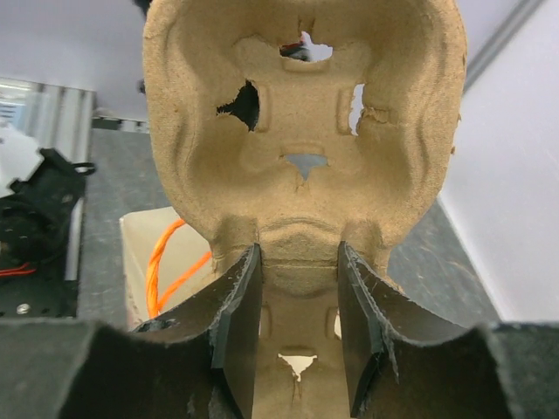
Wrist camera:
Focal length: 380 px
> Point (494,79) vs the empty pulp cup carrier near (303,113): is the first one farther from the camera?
Yep
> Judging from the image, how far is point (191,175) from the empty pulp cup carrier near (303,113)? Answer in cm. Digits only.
5.5
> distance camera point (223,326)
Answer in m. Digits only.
0.074
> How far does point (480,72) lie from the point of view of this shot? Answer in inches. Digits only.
30.6
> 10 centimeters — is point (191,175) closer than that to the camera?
Nope
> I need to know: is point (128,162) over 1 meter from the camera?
Nope
